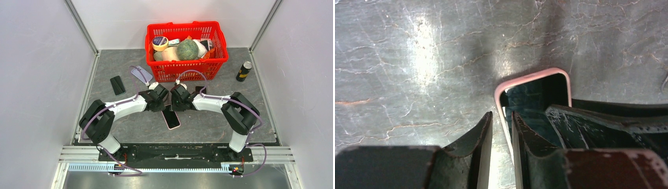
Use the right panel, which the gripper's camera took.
[request] Estimate the camera's range to the phone case at pixel x=532, y=75. (Unit: cm)
[reply] 16.7 cm
[request] Compute the lateral displacement of the phone case at pixel x=532, y=75 from the center of the fingertips. (Unit: cm)
[reply] right: 2.9 cm
